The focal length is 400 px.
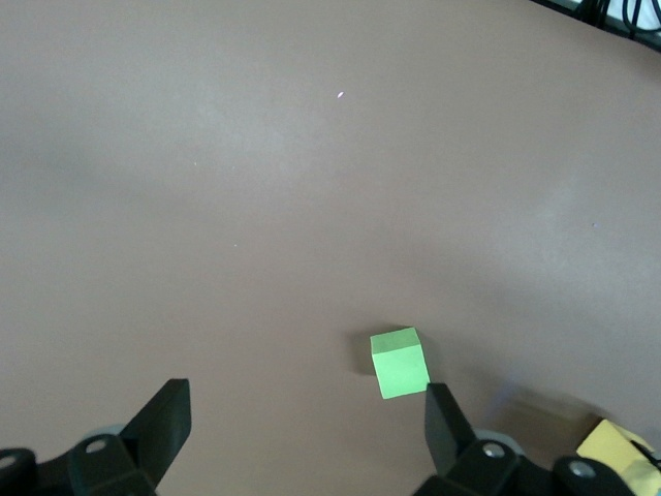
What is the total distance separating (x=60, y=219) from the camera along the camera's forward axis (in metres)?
0.544

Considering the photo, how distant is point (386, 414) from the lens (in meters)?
0.556

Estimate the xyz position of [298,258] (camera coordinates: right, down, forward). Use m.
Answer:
(-0.046, 0.008, 0.533)

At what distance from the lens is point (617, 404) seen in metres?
0.536

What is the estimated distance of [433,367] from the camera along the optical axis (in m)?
0.543

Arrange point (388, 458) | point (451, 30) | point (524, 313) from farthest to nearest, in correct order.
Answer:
point (388, 458), point (524, 313), point (451, 30)

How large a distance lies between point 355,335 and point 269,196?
218 mm

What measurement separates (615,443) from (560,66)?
1.576ft

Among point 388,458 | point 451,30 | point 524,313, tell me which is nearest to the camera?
point 451,30

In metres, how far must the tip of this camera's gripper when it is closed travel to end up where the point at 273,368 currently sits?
0.411

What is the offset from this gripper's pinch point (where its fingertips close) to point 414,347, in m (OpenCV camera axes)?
(0.107, 0.052, 0.315)

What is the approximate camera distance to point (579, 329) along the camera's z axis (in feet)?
1.722

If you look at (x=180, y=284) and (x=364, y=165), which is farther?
(x=180, y=284)

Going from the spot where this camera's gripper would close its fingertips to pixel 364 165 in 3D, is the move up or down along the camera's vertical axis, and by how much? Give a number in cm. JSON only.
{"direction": "up", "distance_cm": 17.3}

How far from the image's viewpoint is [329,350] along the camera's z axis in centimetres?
54.8

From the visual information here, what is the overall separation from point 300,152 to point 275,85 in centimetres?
8.9

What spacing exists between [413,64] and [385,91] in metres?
0.046

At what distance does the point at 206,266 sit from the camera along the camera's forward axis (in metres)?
0.542

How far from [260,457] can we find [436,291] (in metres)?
0.347

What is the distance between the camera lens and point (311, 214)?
1.719 feet

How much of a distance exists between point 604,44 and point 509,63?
0.367 feet

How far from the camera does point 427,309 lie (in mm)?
533

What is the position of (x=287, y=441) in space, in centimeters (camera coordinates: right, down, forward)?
(-6.6, 27.1, 57.1)

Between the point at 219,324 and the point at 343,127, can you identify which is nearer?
the point at 343,127

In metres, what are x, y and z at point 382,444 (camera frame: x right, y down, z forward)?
(0.069, 0.272, 0.563)

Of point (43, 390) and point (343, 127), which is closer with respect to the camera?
point (343, 127)

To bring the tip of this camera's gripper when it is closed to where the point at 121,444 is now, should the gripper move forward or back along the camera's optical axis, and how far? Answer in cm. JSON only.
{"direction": "back", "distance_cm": 5.9}
